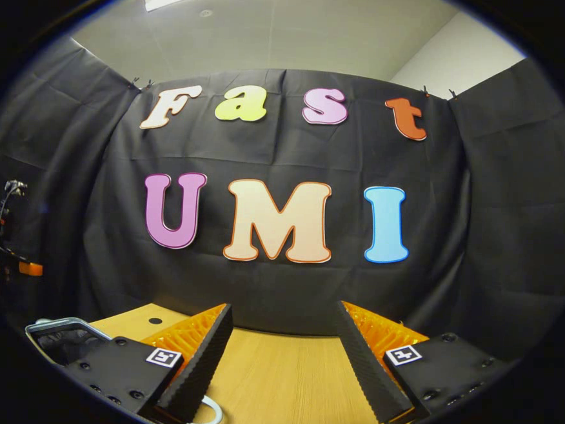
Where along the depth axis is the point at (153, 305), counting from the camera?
The depth is 26.0 inches.
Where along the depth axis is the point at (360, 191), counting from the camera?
The depth is 27.4 inches.
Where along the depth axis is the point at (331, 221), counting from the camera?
The depth is 26.5 inches.
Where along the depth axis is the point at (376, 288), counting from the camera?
The depth is 24.8 inches.
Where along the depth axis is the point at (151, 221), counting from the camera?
The depth is 26.0 inches.
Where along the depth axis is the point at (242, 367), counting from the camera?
The depth is 16.4 inches.
